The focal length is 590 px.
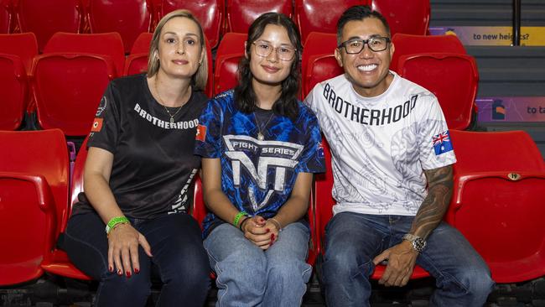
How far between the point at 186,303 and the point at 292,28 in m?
0.90

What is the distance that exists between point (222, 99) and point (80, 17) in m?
2.07

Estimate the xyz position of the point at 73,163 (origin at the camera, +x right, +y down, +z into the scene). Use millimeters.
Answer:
(-754, 36, 2221)

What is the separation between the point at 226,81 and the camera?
2.50 meters

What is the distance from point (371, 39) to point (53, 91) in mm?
1494

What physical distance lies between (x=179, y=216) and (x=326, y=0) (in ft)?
6.97

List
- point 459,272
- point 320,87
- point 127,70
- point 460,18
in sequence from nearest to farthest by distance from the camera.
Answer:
1. point 459,272
2. point 320,87
3. point 127,70
4. point 460,18

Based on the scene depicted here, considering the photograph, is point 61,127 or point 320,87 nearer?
point 320,87

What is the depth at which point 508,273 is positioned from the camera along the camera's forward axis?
1.87m

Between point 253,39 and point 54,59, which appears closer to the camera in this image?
point 253,39

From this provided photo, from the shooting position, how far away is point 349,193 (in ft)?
6.29

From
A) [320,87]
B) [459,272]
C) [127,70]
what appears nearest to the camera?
[459,272]

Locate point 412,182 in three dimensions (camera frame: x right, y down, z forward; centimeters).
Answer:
(46, 10, 194)

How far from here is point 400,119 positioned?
6.18 ft

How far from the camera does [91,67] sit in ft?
8.50

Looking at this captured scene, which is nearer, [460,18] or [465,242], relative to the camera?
[465,242]

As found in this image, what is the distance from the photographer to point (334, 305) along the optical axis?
5.37 feet

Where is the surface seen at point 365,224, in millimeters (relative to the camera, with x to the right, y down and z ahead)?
(288, 220, 1821)

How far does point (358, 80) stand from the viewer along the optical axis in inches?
73.6

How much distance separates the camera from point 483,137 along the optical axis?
2.13 metres

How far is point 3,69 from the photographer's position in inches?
104

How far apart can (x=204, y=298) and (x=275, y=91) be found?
0.70 meters

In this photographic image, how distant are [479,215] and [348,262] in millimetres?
562
